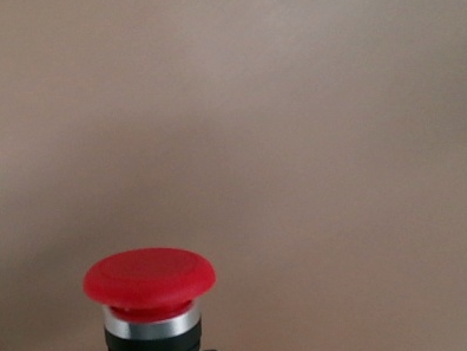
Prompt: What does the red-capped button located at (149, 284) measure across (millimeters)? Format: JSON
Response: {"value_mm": 36}

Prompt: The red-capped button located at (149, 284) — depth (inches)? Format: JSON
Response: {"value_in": 4.8}

